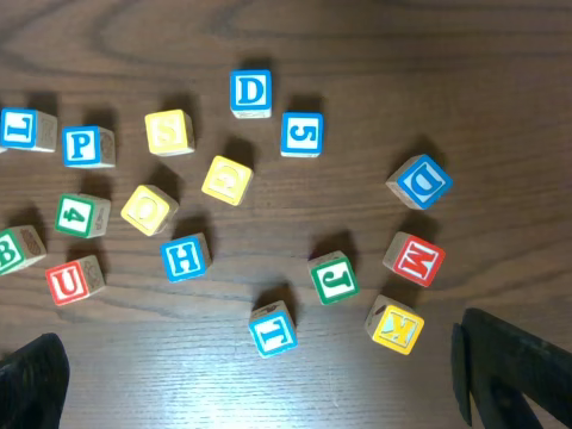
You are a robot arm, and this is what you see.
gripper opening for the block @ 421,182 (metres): 0.04
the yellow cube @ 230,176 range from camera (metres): 0.29
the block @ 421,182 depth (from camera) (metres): 0.28
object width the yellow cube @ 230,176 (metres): 0.03
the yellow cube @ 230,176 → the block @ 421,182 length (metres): 0.14
